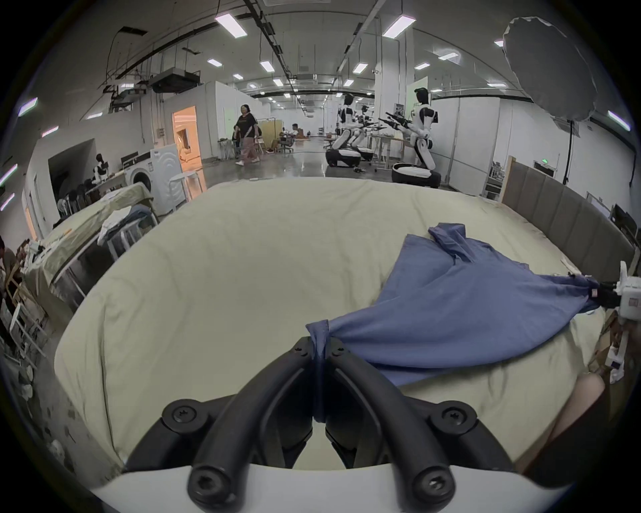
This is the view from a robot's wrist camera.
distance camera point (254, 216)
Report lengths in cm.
55.2 cm
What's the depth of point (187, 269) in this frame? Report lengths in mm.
341 mm
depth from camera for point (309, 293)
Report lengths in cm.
30.1 cm
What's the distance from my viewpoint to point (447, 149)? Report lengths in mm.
2755 mm
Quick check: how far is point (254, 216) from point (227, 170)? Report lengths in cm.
472.0 cm
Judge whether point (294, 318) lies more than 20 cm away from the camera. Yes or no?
yes
